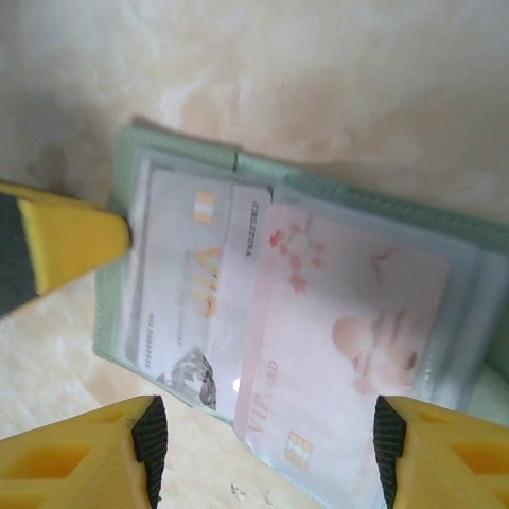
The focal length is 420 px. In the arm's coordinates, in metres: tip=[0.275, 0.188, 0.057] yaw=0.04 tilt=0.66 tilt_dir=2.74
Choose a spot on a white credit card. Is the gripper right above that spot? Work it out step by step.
White credit card: pixel (206, 222)
Spot straight below the gripper: (332, 366)
Error right in the picture ~ -0.054 m
Error up in the picture ~ 0.037 m
Picture right, in the arm's axes = (cos(yaw), sin(yaw)) = (cos(0.04), sin(0.04)) = (0.999, 0.040)
Picture up, in the arm's axes = (-sin(yaw), cos(yaw)) = (-0.040, 0.999)
Move = error right * picture right + error up * picture up = -0.054 * (0.999, 0.040) + 0.037 * (-0.040, 0.999) = (-0.055, 0.035) m
New position = tip + move = (0.275, 0.188) + (-0.055, 0.035) = (0.220, 0.223) m
Length of the move = sqrt((-0.055)**2 + 0.035**2) = 0.065 m
Lined up (within 0.02 m)? 0.065 >= 0.02, so no
